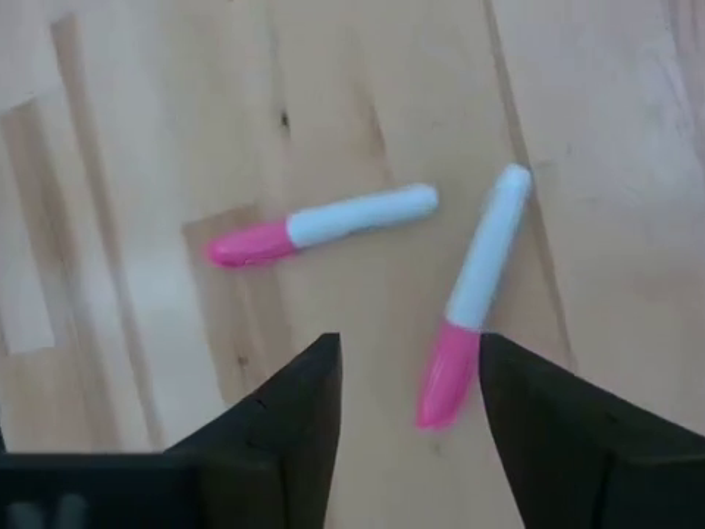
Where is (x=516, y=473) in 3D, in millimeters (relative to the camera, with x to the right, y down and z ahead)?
(30, 38, 85)

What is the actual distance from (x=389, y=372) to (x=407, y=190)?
63mm

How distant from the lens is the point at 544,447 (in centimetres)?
7.4

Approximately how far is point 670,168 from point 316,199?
0.11m

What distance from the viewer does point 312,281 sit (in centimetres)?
17.4

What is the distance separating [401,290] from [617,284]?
66 millimetres

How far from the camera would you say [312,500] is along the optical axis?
7.4 centimetres

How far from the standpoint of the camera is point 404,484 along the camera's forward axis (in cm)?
16.9

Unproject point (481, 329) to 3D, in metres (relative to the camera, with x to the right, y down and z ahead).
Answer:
(0.042, 0.021, 0.154)

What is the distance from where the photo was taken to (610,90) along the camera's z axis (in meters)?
0.14

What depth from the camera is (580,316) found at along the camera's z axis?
5.63 inches

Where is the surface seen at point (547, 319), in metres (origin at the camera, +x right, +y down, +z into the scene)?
(0.061, 0.017, 0.147)

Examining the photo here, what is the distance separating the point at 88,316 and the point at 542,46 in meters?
0.21

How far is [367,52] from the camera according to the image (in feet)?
0.52

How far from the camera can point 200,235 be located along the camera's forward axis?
0.19 metres

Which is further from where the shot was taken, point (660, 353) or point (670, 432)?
point (660, 353)

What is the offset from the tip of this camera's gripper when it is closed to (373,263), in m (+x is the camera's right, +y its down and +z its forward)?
(-0.006, -0.019, 0.056)

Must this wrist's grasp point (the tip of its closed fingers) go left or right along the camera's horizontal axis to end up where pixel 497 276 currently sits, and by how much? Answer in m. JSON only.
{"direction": "right", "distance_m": 0.031}

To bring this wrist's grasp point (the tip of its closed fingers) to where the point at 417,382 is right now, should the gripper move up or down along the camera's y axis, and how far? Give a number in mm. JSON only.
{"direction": "down", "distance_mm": 22}

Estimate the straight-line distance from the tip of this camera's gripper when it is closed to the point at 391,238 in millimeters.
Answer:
60

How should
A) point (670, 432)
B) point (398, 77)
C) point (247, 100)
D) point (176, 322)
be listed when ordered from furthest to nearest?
point (176, 322)
point (247, 100)
point (398, 77)
point (670, 432)

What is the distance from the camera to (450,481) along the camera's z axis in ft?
0.53

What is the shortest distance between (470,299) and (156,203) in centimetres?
13.2

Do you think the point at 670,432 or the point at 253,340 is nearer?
the point at 670,432

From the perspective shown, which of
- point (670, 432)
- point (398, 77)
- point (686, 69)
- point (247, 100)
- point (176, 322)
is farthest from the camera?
point (176, 322)

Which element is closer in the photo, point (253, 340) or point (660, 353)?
point (660, 353)
